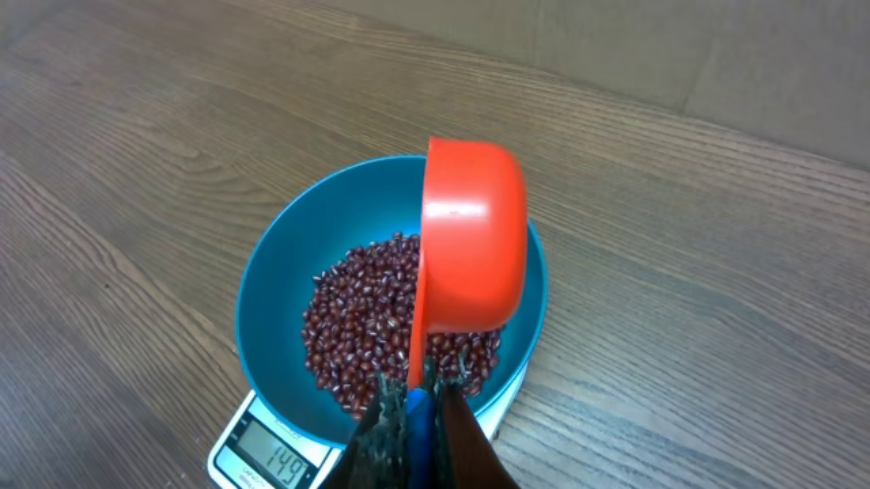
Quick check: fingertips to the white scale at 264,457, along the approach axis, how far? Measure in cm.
12.7

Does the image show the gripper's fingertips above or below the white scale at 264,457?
above

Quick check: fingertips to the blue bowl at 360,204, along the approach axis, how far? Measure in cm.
20.5

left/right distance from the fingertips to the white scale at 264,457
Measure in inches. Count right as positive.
-4.3

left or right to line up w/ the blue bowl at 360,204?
left

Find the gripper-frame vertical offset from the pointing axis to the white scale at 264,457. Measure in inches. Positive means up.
-6.8

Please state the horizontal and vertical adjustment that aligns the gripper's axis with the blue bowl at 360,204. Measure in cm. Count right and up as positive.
(-4.8, -2.7)

